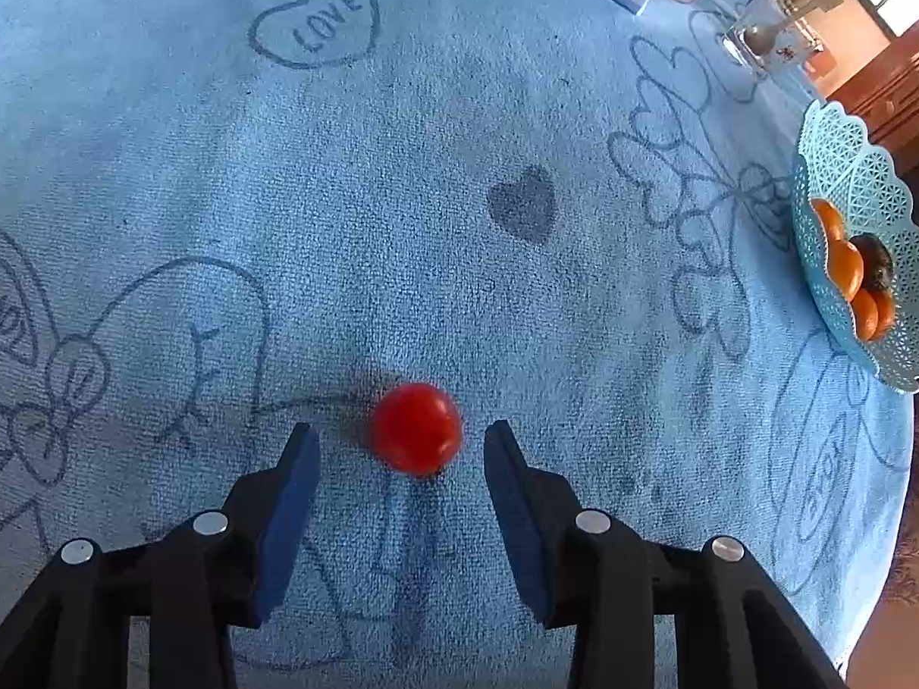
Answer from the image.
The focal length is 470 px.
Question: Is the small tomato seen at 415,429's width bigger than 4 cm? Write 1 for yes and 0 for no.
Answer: 0

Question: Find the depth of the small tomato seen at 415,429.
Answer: It's roughly 5.1 in from the lens.

